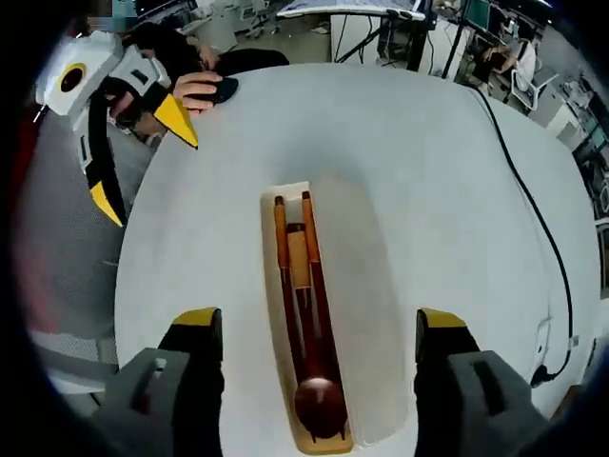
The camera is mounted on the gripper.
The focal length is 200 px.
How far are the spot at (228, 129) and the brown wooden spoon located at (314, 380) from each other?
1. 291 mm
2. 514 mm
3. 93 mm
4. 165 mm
1
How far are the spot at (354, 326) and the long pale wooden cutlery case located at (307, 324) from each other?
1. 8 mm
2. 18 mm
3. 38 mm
3
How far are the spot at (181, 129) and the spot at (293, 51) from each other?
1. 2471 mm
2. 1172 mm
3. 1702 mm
1
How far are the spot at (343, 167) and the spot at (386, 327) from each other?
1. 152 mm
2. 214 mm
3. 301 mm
1
